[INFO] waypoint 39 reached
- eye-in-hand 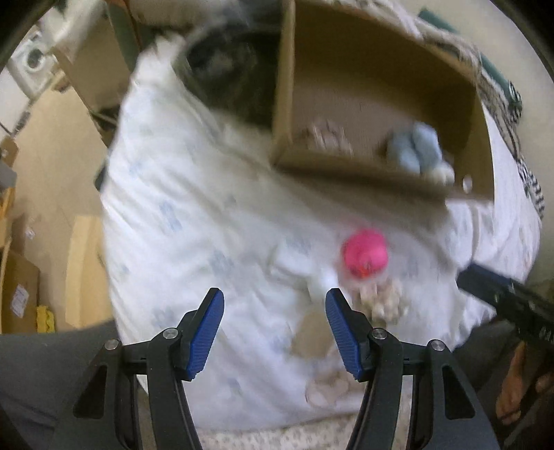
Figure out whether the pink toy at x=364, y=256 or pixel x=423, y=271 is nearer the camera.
pink toy at x=364, y=256
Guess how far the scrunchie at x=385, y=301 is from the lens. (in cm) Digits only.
19.5
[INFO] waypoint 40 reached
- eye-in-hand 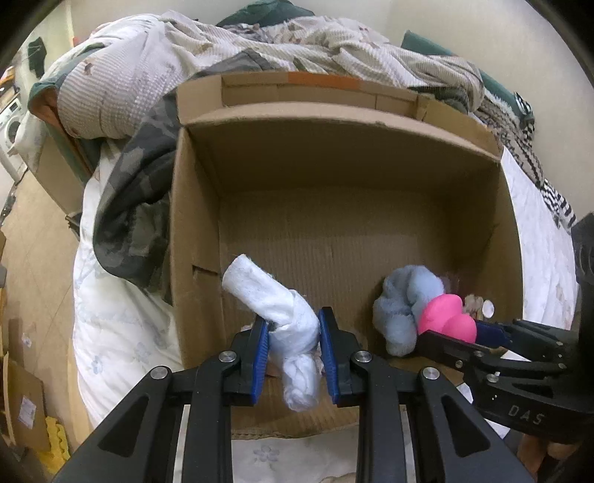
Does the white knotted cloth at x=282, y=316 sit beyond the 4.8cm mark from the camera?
yes
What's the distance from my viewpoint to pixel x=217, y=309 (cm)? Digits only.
17.2
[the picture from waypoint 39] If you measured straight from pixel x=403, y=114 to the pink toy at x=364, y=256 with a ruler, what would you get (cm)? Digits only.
23.3
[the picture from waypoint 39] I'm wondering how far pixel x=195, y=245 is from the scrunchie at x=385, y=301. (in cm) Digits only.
19.8
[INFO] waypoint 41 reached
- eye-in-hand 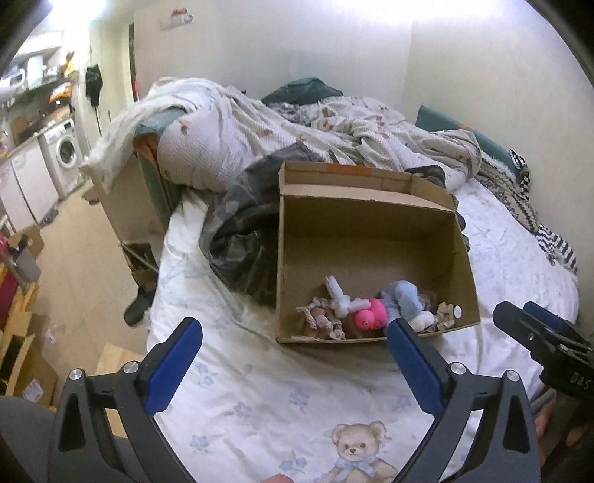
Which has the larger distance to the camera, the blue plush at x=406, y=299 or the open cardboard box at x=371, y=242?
open cardboard box
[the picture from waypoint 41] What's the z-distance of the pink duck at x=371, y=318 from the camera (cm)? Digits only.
28.9
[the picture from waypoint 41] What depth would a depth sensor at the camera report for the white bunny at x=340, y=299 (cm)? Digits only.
31.2
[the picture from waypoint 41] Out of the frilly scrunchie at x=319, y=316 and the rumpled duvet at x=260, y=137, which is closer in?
frilly scrunchie
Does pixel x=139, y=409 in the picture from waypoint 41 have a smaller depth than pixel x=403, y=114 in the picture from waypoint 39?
yes
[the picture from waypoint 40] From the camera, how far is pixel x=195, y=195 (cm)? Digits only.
13.5
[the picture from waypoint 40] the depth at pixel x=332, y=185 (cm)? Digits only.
22.1
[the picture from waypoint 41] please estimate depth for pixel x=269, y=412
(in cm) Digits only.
22.8
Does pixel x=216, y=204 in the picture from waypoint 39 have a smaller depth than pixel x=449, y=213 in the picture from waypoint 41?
yes
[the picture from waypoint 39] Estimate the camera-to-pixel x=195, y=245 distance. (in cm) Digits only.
18.4
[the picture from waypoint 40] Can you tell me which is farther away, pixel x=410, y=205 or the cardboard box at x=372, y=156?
pixel x=410, y=205
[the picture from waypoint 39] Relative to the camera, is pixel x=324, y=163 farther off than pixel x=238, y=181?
no
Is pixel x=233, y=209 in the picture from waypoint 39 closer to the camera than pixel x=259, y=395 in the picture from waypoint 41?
yes
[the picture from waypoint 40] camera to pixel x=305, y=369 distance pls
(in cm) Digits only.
9.7
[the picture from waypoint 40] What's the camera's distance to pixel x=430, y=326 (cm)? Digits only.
12.9
